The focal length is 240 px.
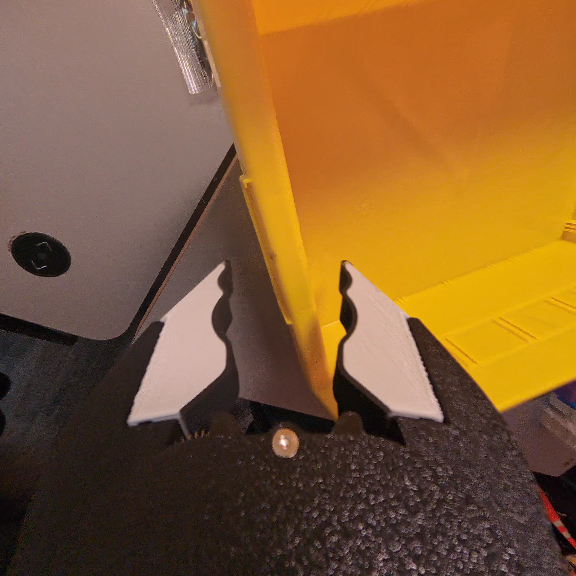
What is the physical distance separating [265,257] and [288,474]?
0.297 feet

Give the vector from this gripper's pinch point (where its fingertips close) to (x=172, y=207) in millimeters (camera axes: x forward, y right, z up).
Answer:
(39, -92, 49)

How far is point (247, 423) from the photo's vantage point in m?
1.403

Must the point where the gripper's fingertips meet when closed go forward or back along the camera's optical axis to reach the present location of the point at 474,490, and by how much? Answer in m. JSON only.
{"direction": "back", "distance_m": 0.104}

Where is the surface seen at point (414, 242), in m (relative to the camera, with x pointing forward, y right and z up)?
(0.188, 0.098, 0.036)

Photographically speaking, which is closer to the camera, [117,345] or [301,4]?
[301,4]

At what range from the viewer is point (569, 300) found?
182mm

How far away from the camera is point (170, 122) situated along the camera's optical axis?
168 mm

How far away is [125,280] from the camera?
0.208 meters

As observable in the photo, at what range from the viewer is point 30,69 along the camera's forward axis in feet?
0.461

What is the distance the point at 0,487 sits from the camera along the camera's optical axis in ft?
3.613

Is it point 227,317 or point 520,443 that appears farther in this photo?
point 520,443

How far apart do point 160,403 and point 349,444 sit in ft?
0.157

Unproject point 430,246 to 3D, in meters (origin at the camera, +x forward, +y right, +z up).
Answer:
(0.194, 0.115, 0.034)

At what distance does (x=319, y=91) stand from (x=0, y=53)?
18.0 cm

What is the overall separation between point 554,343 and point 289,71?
227 millimetres

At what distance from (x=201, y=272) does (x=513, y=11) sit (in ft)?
0.752

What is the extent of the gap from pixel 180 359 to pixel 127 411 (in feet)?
0.059

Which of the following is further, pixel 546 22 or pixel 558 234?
pixel 558 234

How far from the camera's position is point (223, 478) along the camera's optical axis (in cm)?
4.6

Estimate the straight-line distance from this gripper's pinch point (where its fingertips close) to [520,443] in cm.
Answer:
69.3

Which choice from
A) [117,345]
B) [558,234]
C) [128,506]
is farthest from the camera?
[117,345]

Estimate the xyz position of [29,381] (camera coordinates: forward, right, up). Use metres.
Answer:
(0.944, -1.011, -0.366)

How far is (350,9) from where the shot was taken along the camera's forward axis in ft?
0.358

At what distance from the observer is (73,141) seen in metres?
0.159

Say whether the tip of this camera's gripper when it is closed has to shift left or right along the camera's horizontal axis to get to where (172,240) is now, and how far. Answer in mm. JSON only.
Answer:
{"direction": "left", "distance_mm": 97}

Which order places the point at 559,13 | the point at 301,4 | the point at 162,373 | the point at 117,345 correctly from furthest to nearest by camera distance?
the point at 117,345 → the point at 559,13 → the point at 301,4 → the point at 162,373
